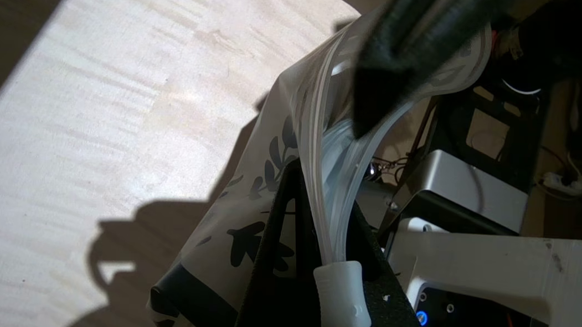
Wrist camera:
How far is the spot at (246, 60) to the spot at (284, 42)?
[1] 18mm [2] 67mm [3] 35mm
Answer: [3]
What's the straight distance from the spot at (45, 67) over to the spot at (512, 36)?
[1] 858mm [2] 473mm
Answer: [2]
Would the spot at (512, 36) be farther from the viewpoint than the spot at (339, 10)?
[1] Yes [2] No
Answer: [1]
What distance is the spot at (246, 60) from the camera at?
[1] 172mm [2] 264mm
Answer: [2]
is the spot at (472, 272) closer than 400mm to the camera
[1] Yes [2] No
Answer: [1]
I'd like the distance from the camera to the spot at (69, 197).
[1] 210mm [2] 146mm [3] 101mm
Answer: [1]
